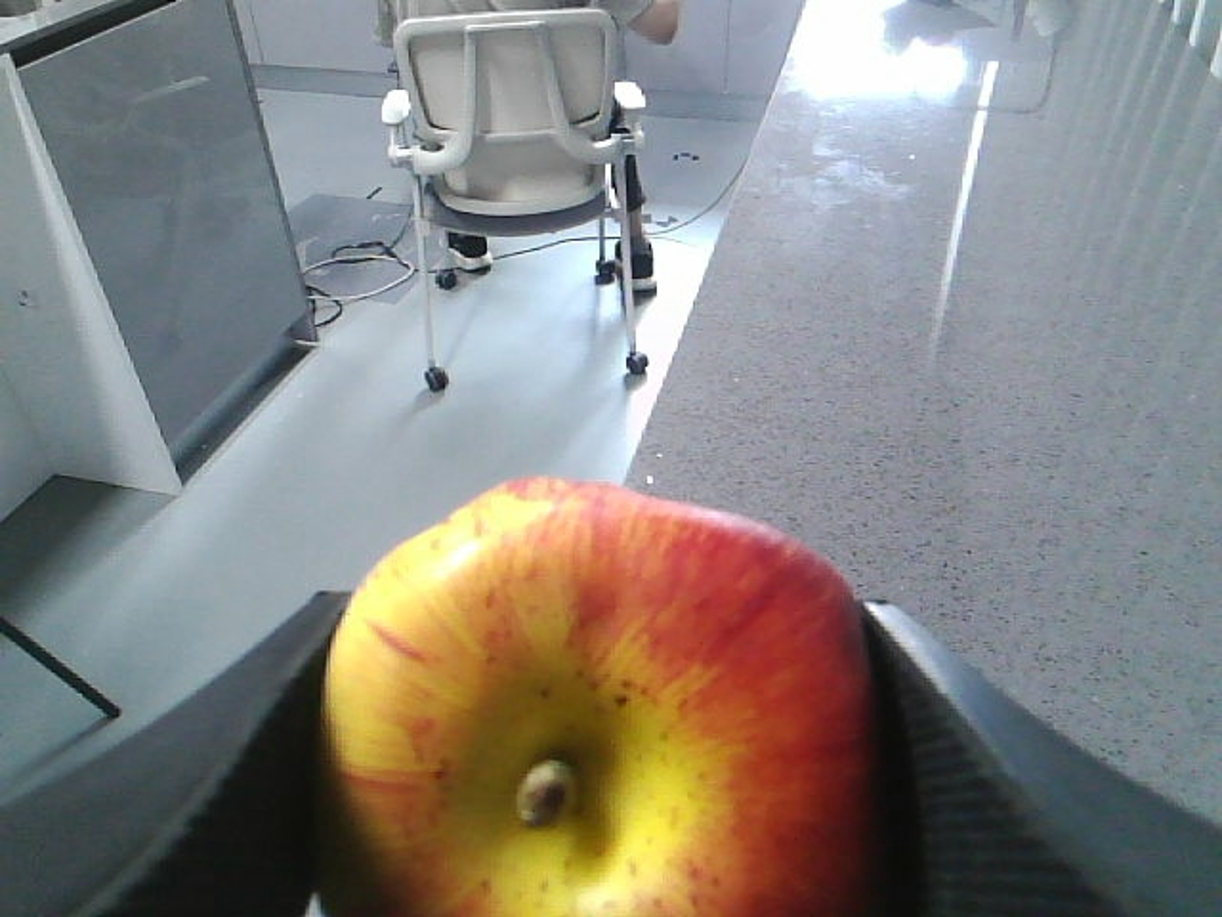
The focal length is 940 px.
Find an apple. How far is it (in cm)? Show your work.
Position in the image: (602, 709)
Edges: (325, 697), (869, 697)
Apparent span = 869 - 325 = 544 px
Real span ≈ 5.8 cm
Distance from the camera = focal length × real span / apparent span = 940 × 5.8 / 544 = 10.0 cm
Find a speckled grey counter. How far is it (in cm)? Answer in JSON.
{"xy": [993, 344], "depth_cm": 90.3}
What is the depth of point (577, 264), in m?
2.91
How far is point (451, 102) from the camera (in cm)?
197.9
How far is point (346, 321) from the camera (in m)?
2.66
